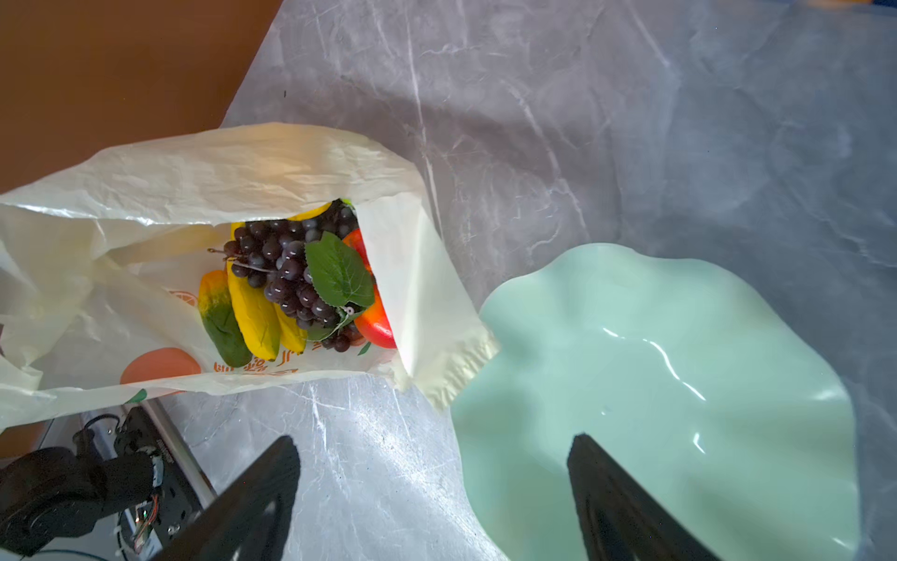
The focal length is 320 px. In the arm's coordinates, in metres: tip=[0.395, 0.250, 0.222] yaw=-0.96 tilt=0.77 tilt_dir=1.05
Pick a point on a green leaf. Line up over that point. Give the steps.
Green leaf: pixel (344, 281)
Where the gripper would land: (522, 382)
Gap right in the picture: about -0.131 m
Gap up in the picture: about 0.080 m
Picture right, in the arm's axes = (cos(yaw), sin(yaw)) = (cos(-0.96), sin(-0.96)) = (0.574, -0.819)
Picture up, in the arm's axes = (-sin(yaw), cos(yaw)) = (0.819, 0.574)
Move = gap right * picture right + gap up * picture up = -0.131 * (0.574, -0.819) + 0.080 * (0.819, 0.574) = (-0.010, 0.153) m
Goal = tip + move = (0.395, 0.250) + (-0.010, 0.153) = (0.385, 0.403) m
Distance to move = sqrt((-0.010)^2 + 0.153^2) = 0.153 m
Lined up before the move (within 0.02 m)? 0.153 >= 0.02, so no
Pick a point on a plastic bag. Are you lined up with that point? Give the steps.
Plastic bag: pixel (175, 195)
Where the gripper would land: (522, 382)
Gap right in the picture: about -0.174 m
Gap up in the picture: about 0.114 m
Picture right, in the arm's axes = (cos(yaw), sin(yaw)) = (cos(-0.96), sin(-0.96)) = (0.574, -0.819)
Picture up, in the arm's axes = (-sin(yaw), cos(yaw)) = (0.819, 0.574)
Move = gap right * picture right + gap up * picture up = -0.174 * (0.574, -0.819) + 0.114 * (0.819, 0.574) = (-0.007, 0.208) m
Goal = tip + move = (0.395, 0.250) + (-0.007, 0.208) = (0.388, 0.458) m
Distance to move = sqrt((-0.007)^2 + 0.208^2) = 0.208 m
Lined up (within 0.02 m)? 0.208 >= 0.02, so no
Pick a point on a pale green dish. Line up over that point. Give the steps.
Pale green dish: pixel (649, 355)
Where the gripper would land: (522, 382)
Gap right in the picture: about 0.100 m
Gap up in the picture: about 0.022 m
Picture right, in the arm's axes = (cos(yaw), sin(yaw)) = (cos(-0.96), sin(-0.96)) = (0.574, -0.819)
Picture up, in the arm's axes = (-sin(yaw), cos(yaw)) = (0.819, 0.574)
Move = gap right * picture right + gap up * picture up = 0.100 * (0.574, -0.819) + 0.022 * (0.819, 0.574) = (0.075, -0.069) m
Goal = tip + move = (0.395, 0.250) + (0.075, -0.069) = (0.470, 0.181) m
Distance to move = sqrt(0.075^2 + (-0.069)^2) = 0.102 m
Lined up before the move (within 0.02 m)? 0.102 >= 0.02, so no
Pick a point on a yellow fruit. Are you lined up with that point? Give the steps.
Yellow fruit: pixel (253, 312)
Where the gripper would land: (522, 382)
Gap right in the picture: about -0.267 m
Gap up in the picture: about 0.063 m
Picture right, in the arm's axes = (cos(yaw), sin(yaw)) = (cos(-0.96), sin(-0.96)) = (0.574, -0.819)
Picture up, in the arm's axes = (-sin(yaw), cos(yaw)) = (0.819, 0.574)
Move = gap right * picture right + gap up * picture up = -0.267 * (0.574, -0.819) + 0.063 * (0.819, 0.574) = (-0.102, 0.255) m
Goal = tip + move = (0.395, 0.250) + (-0.102, 0.255) = (0.293, 0.505) m
Distance to move = sqrt((-0.102)^2 + 0.255^2) = 0.275 m
Lined up (within 0.02 m)? 0.275 >= 0.02, so no
